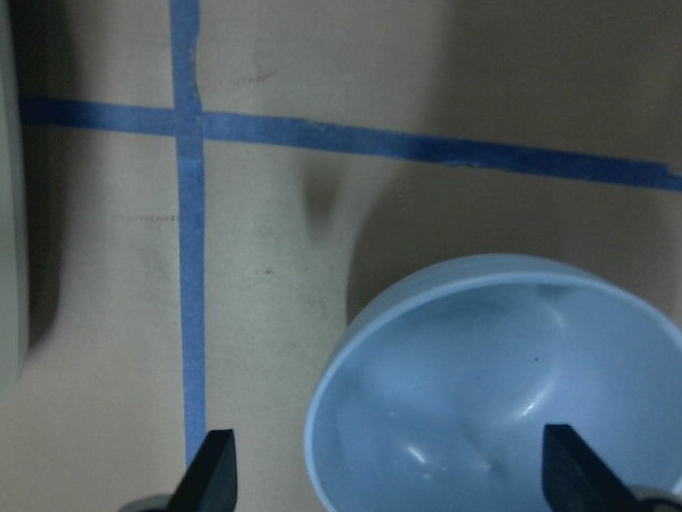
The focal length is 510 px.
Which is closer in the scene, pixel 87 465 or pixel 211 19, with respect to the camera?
pixel 211 19

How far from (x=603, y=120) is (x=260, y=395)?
0.183m

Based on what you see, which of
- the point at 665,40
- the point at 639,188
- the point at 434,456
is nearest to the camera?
the point at 665,40

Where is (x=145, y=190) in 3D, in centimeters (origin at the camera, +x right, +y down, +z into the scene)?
(-7.5, -2.5, 19.6)

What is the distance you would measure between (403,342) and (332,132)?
0.289 ft

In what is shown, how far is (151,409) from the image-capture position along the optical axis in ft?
0.794

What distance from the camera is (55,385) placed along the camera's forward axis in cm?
23.8

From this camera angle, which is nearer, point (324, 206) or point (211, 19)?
point (211, 19)

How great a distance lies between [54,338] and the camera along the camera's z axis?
22.7cm

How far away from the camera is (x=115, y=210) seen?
20.0 cm

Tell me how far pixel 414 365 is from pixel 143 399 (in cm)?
12.9

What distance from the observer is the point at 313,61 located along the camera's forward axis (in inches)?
6.88

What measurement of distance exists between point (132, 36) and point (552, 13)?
14.1 cm

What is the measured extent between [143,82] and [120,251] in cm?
6.9

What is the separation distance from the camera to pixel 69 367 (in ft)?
0.765

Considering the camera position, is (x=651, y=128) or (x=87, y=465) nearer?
(x=651, y=128)

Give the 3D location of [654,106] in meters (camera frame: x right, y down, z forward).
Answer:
(0.110, -0.053, 0.177)

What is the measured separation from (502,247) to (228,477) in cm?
13.0

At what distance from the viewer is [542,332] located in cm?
20.2

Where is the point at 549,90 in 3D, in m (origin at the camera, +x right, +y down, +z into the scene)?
(0.073, -0.058, 0.175)

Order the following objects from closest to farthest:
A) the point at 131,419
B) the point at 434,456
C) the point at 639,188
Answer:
the point at 639,188 → the point at 434,456 → the point at 131,419

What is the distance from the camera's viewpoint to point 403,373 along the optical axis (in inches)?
8.36

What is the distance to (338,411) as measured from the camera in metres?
0.191
